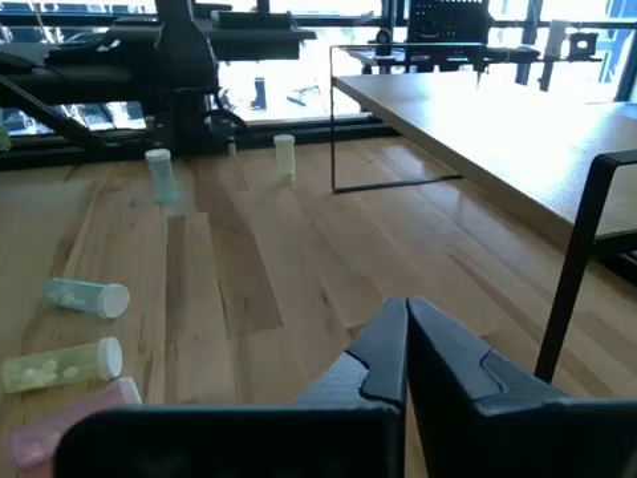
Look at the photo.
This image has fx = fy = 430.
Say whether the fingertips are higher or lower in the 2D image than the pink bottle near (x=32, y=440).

higher

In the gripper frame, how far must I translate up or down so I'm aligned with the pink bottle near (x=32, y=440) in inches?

5.6 down

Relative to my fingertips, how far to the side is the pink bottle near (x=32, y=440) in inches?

8.2 to the left

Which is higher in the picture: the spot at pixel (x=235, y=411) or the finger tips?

the finger tips

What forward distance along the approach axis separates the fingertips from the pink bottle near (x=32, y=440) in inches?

3.8

